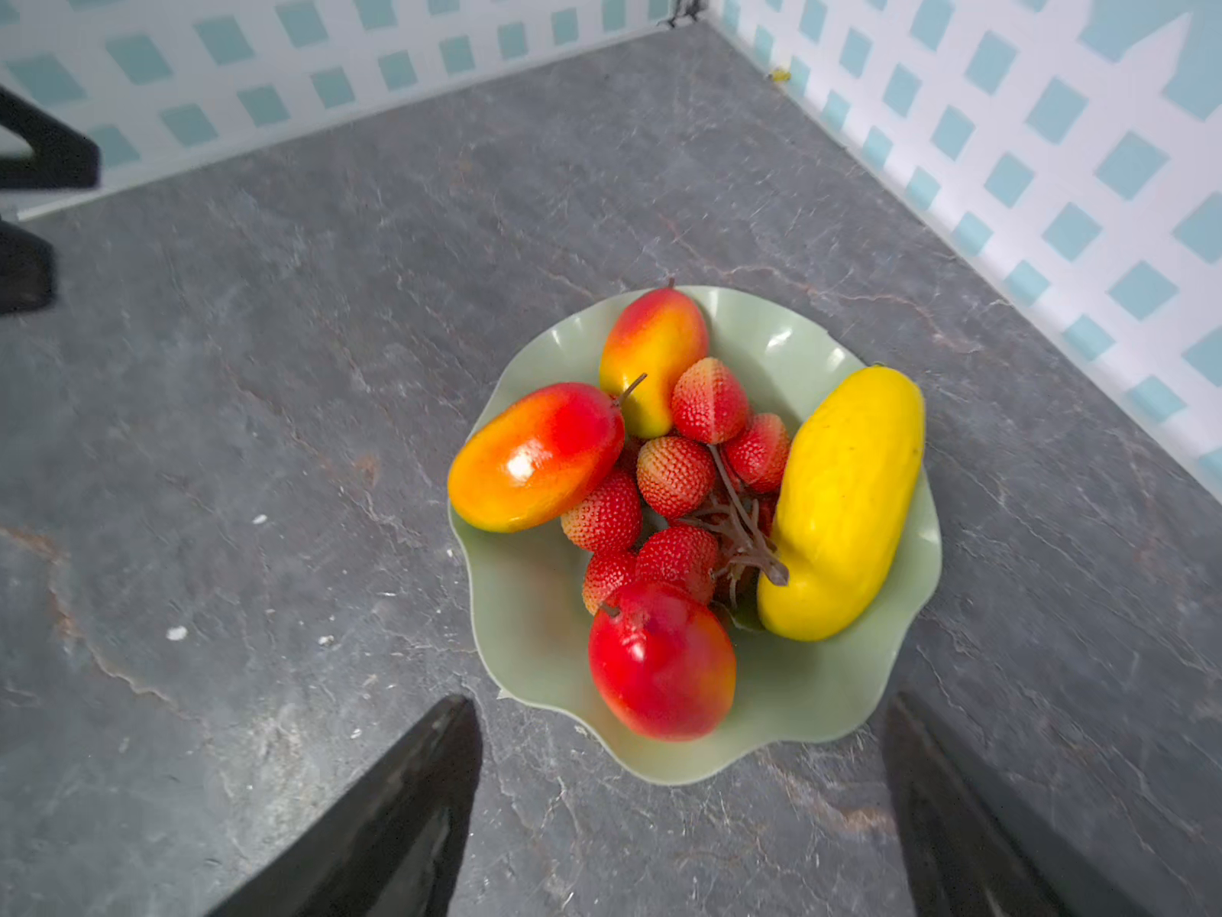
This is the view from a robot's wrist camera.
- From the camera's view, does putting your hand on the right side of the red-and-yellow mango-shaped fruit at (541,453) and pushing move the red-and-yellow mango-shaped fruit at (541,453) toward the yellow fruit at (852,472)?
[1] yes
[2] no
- 2
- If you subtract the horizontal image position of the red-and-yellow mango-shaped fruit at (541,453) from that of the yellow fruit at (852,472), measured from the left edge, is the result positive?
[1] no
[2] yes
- 2
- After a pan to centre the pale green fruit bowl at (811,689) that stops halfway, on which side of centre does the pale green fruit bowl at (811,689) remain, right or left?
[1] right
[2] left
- 1
